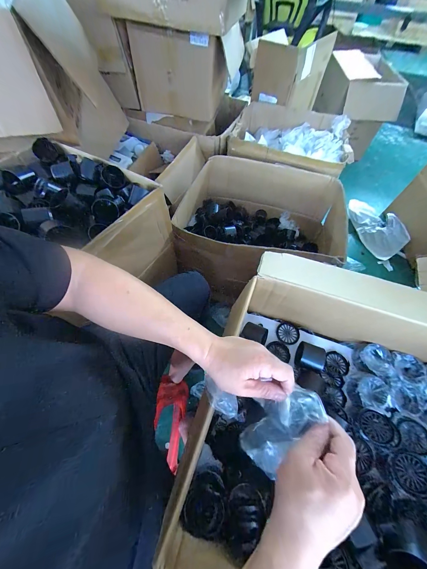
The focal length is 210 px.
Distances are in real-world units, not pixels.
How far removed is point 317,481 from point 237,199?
3.467ft

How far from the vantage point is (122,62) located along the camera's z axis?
3.113 ft

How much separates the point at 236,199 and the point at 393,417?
0.978m

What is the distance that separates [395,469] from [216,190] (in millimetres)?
1059

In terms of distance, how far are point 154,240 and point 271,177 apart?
0.657 meters

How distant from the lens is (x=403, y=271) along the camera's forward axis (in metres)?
1.240

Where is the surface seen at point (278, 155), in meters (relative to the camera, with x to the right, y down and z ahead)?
(0.300, -0.591, 0.959)

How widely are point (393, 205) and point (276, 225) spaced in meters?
0.935

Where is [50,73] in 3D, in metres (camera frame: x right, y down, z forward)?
(-0.412, -0.533, 0.526)

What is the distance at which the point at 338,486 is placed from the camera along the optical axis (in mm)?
205

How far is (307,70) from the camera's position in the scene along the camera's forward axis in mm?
1103

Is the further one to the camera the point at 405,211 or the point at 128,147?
the point at 405,211

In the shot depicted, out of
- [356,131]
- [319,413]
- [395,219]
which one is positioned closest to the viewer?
[319,413]

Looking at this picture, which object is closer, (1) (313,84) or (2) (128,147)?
(2) (128,147)

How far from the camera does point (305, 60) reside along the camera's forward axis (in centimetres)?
106.6

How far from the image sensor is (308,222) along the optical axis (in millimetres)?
1039

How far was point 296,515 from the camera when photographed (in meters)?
0.203

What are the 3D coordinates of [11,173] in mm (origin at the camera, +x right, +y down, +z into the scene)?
(-527, -292, 547)

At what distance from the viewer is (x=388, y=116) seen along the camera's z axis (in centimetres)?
162.8

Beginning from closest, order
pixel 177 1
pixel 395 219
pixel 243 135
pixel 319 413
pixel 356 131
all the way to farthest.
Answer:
pixel 319 413 < pixel 177 1 < pixel 243 135 < pixel 395 219 < pixel 356 131

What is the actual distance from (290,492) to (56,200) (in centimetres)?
70.4

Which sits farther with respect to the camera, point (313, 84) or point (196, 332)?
point (313, 84)

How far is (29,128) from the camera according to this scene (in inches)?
22.50
